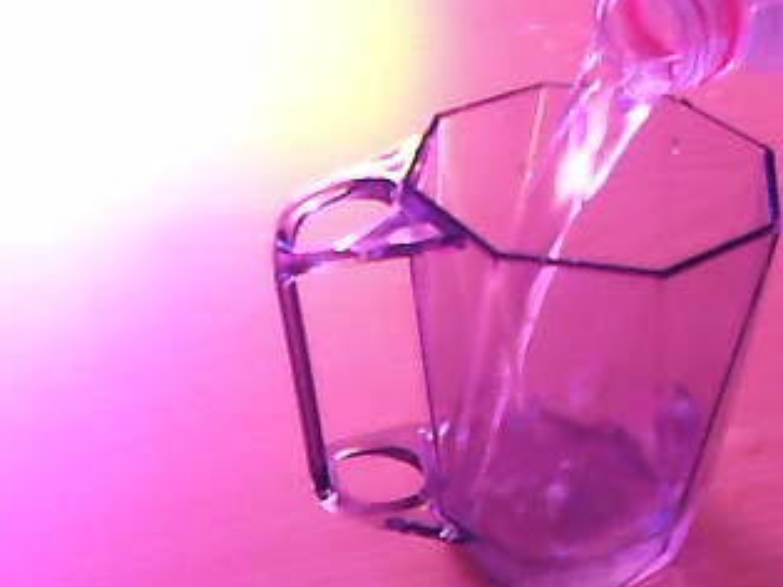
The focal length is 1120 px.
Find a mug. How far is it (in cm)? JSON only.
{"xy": [580, 344], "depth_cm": 21.8}
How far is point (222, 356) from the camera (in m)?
0.342
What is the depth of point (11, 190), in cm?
41.8
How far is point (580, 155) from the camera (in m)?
0.275
